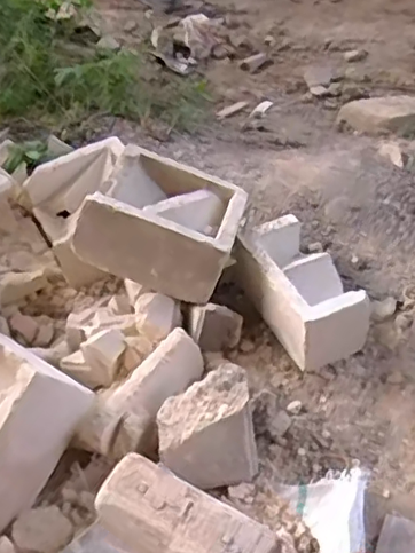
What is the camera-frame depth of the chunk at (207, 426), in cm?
74.4
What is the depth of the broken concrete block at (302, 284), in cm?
92.7
